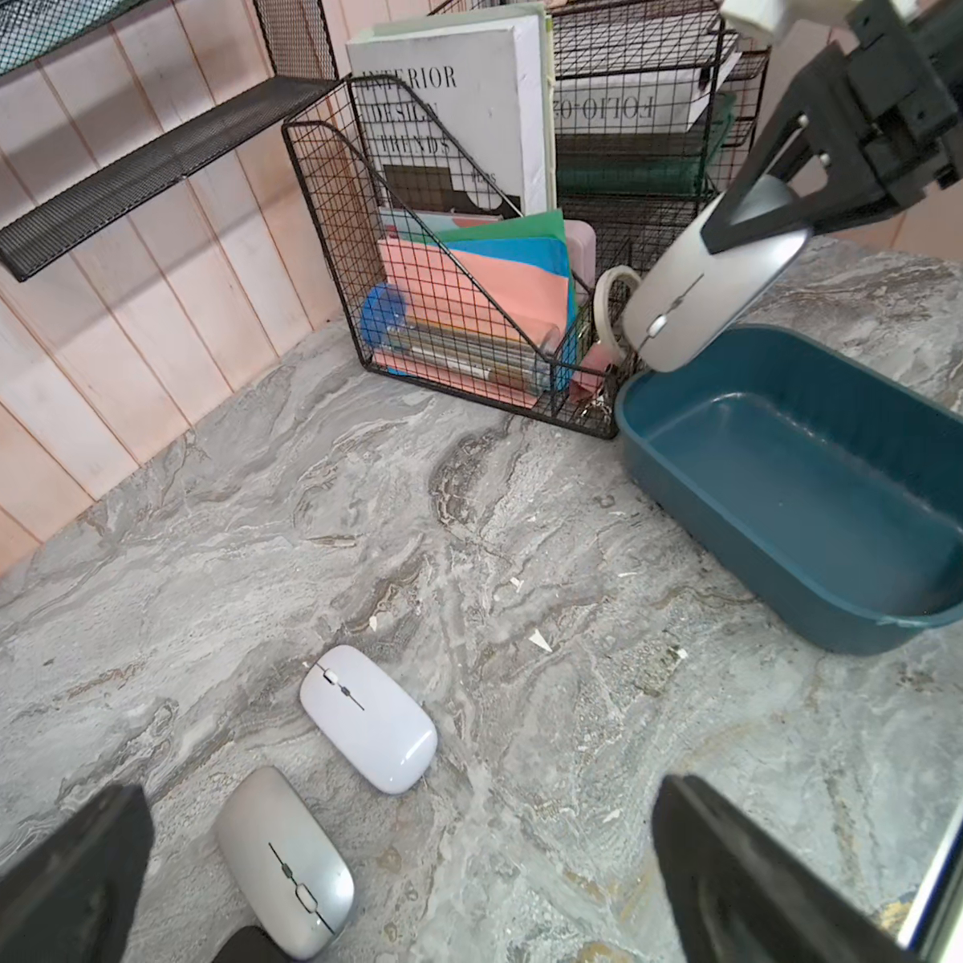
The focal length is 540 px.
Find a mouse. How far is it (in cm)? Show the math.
Location: (369, 717)
Opposite edges: (314, 663), (423, 773)
Size in the image = sqrt((423 - 314)**2 + (773 - 663)**2) = 155 px
Actual size ~ 10.8 cm
Depth = focal length * actual size / size in the image = 540 * 10.8 / 155 = 37.6 cm
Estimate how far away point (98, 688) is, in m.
0.46
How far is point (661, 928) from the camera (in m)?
0.29
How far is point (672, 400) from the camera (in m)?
0.47
